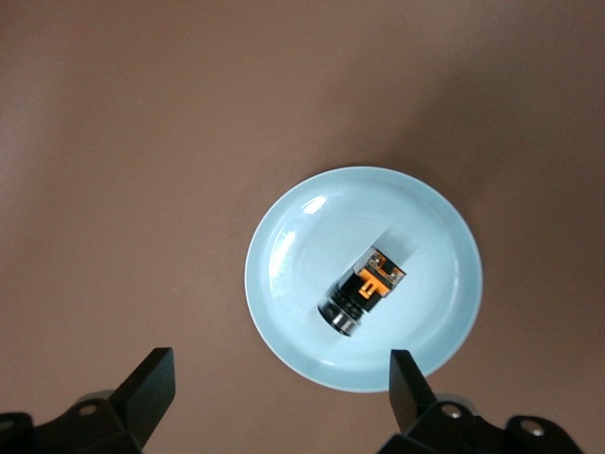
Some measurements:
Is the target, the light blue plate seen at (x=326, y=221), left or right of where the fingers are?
I'd say right.
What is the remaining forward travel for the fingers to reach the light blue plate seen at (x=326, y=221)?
It's 13.8 centimetres.
